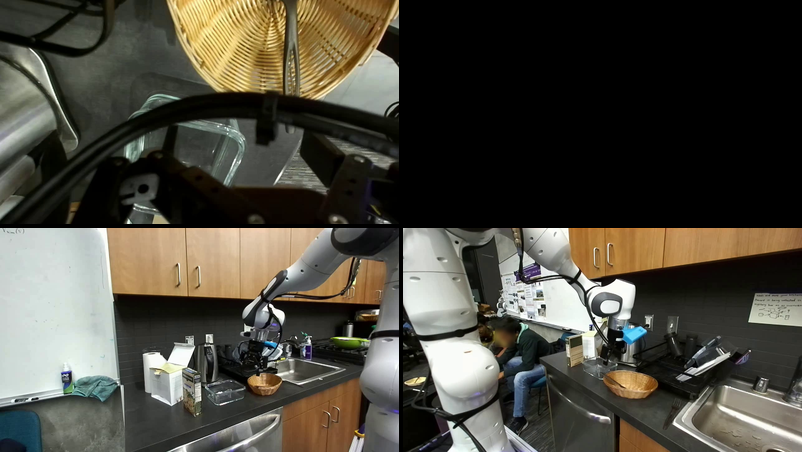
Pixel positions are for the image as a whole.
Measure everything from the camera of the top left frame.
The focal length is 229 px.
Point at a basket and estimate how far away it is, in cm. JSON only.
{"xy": [236, 59], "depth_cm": 21.9}
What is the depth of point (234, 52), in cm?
22.2
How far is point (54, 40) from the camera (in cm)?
25.0
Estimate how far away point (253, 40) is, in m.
0.227
